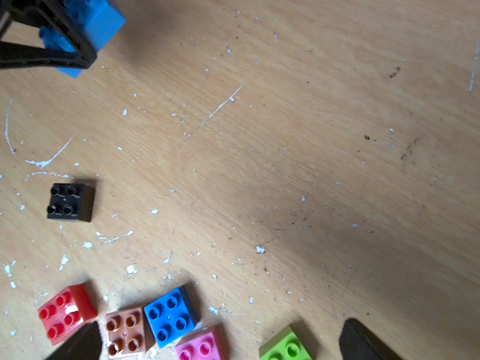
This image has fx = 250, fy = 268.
Input: To swap the pink brick near column 202, row 357 and the red brick near column 66, row 313, which way should someone at the camera slide the red brick near column 66, row 313, right or left?
Output: right
Input: Shifting the pink brick near column 202, row 357 which way, right or left in the camera view, would widen the horizontal gap between it and the red brick near column 66, row 313?
Output: right
Input: If I widen the canvas only on the side where the brown-orange near column 125, row 332 lies relative to the gripper, do I extend the right or left edge?
Output: left
Input: If a right-to-left scan line sweeps across the photo, does it pass the gripper before or after the brown-orange near column 125, row 332?
Output: before
